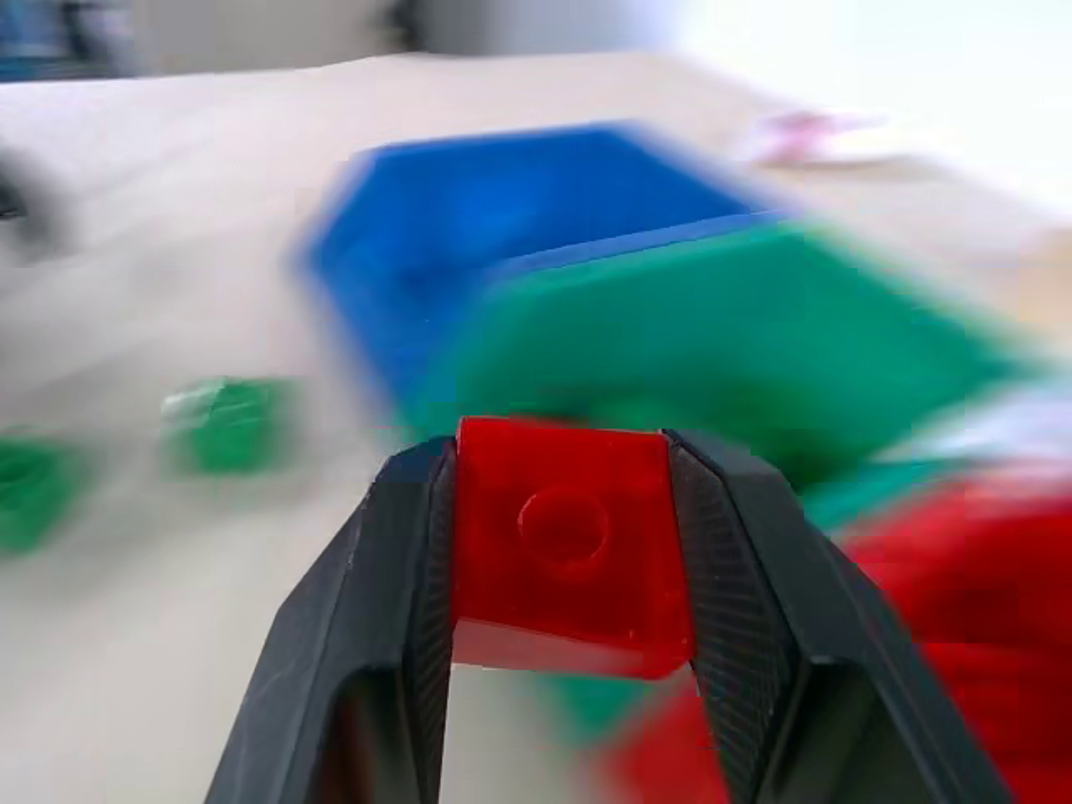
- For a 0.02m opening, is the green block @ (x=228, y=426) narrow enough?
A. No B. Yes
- A. No
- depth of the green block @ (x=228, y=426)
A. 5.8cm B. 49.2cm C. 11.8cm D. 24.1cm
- D. 24.1cm
